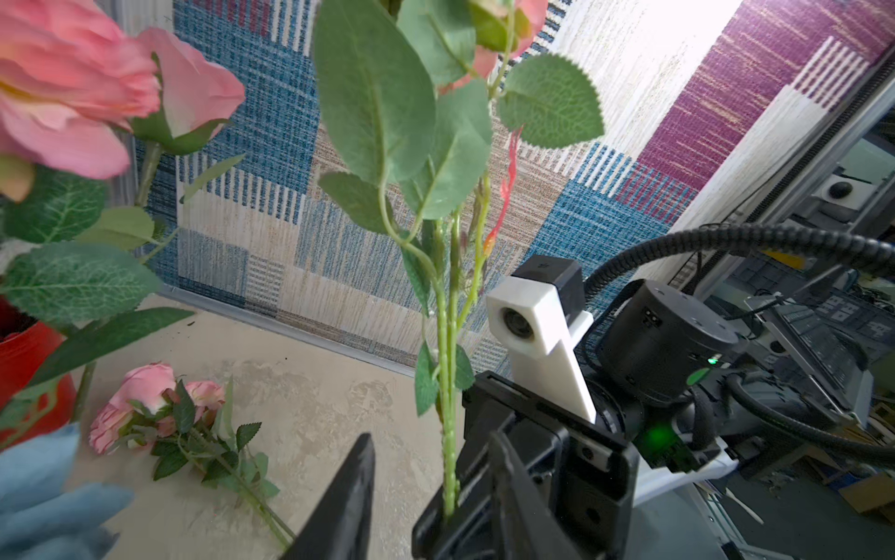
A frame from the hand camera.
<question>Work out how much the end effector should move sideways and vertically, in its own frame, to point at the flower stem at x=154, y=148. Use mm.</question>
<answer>Shift 160 mm to the left and 66 mm up.</answer>
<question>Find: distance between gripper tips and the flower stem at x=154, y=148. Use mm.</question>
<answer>It measures 216 mm.</answer>
